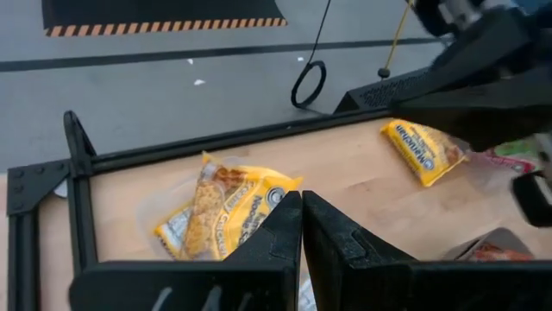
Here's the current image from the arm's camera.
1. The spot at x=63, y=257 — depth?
31.4 centimeters
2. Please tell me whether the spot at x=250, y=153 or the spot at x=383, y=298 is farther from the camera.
The spot at x=250, y=153
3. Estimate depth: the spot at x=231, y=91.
160.3 centimeters
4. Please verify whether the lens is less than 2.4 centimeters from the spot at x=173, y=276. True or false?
False
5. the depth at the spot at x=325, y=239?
7.4 centimeters
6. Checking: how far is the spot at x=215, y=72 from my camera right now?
164.9 centimeters
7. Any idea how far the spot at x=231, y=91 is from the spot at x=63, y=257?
138.1 centimeters
